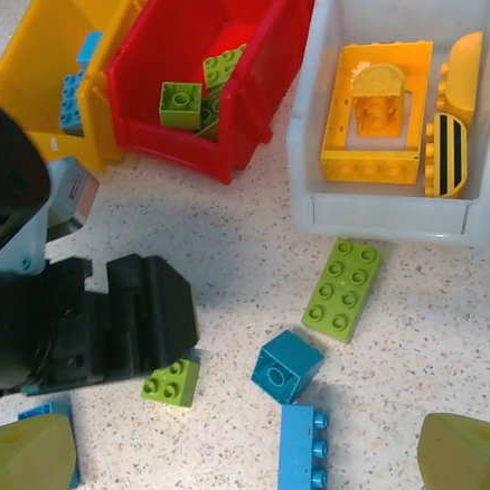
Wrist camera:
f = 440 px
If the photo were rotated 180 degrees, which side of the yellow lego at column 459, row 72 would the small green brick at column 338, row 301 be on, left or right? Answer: right
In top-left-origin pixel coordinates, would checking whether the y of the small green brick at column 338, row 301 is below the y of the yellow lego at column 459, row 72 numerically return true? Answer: no
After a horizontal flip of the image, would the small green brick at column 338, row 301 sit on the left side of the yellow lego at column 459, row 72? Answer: no
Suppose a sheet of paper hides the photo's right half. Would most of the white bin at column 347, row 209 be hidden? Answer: yes
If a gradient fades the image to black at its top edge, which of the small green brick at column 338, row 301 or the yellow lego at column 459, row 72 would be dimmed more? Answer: the yellow lego
